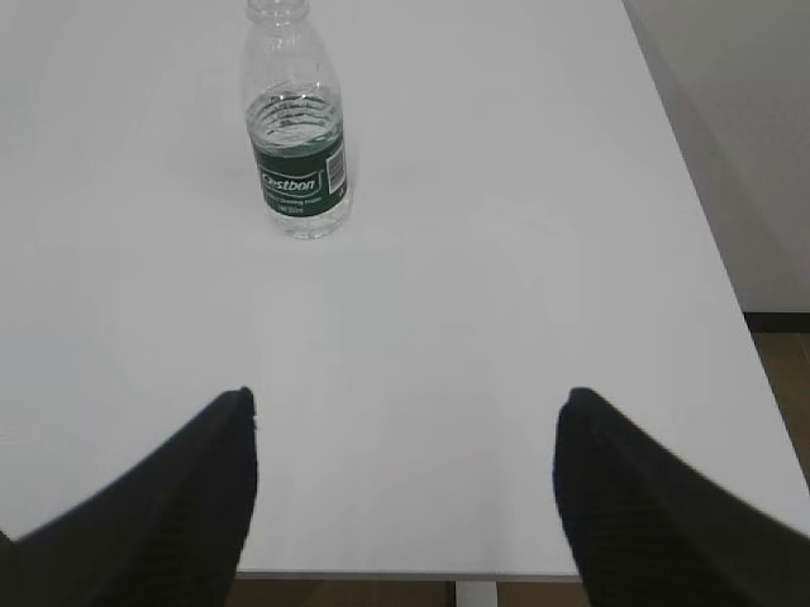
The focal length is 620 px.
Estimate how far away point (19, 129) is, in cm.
50.1
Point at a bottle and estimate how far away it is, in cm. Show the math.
Location: (291, 89)
Opposite edges: (247, 122), (342, 113)
Apparent size = sqrt((342 - 247)**2 + (122 - 113)**2) = 95 px
True size ~ 5.6 cm
Depth = focal length * true size / apparent size = 620 * 5.6 / 95 = 36.5 cm
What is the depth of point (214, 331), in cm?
39.1
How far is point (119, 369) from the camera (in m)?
0.37
